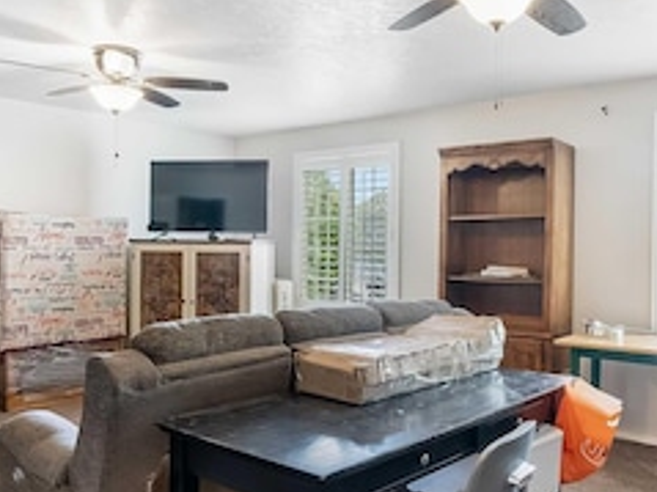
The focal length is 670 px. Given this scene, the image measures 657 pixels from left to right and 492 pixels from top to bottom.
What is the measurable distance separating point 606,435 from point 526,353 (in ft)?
6.41

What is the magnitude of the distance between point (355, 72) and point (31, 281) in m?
2.89

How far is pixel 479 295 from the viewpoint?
5.03 metres

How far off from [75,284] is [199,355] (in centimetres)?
351

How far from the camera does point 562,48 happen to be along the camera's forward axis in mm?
3738

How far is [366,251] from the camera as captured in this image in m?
5.90

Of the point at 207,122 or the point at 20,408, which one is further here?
the point at 207,122

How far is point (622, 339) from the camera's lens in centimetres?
396

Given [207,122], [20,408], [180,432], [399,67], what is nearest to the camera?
[180,432]

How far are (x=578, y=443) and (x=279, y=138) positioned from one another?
4661 millimetres

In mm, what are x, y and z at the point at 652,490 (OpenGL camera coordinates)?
(1749, -1311, -3452)

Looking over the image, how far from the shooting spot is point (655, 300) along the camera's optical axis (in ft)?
13.8

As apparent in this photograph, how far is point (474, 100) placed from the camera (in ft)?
16.8

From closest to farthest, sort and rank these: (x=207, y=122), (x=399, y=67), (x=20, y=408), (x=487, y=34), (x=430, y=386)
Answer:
(x=430, y=386)
(x=487, y=34)
(x=399, y=67)
(x=20, y=408)
(x=207, y=122)

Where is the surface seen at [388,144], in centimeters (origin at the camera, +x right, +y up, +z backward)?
(55, 87, -572)

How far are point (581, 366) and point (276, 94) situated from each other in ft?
9.59

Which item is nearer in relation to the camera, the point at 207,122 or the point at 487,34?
the point at 487,34

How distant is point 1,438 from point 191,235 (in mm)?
3656

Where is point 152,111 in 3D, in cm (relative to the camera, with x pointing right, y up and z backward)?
(-155, 121, -610)

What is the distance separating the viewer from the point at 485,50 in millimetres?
3840

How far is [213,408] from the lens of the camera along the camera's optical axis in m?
2.16

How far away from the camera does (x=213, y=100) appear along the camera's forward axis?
5.31 m

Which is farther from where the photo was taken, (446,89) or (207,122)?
(207,122)
